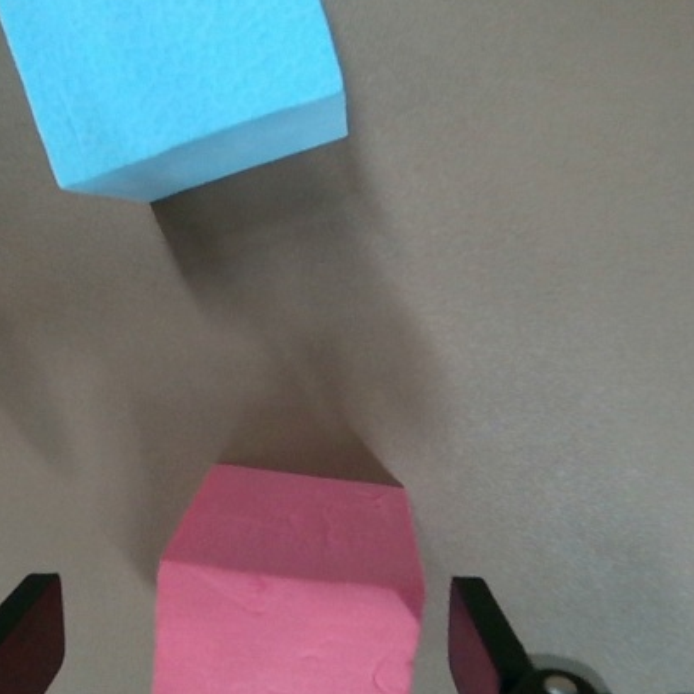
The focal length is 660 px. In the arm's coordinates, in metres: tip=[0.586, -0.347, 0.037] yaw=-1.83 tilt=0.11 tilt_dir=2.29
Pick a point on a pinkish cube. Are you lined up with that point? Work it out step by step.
Pinkish cube: pixel (291, 630)
Spot straight below the gripper: (255, 613)
Error right in the picture ≈ 0.010 m
Error up in the picture ≈ 0.009 m, ignoring height (the point only appears below the landing spot because of the viewpoint)
Picture right, in the arm's axes = (cos(yaw), sin(yaw)) = (cos(-1.83), sin(-1.83)) = (-0.256, -0.967)
Picture up, in the arm's axes = (-sin(yaw), cos(yaw)) = (0.967, -0.256)
Move = error right × picture right + error up × picture up = 0.010 × (-0.256, -0.967) + 0.009 × (0.967, -0.256) = (0.006, -0.012) m
Goal = tip + move = (0.586, -0.347) + (0.006, -0.012) = (0.592, -0.359) m
Distance to move = √(0.006² + (-0.012)²) = 0.013 m
Lined up (within 0.02 m)? 0.013 < 0.02, so yes
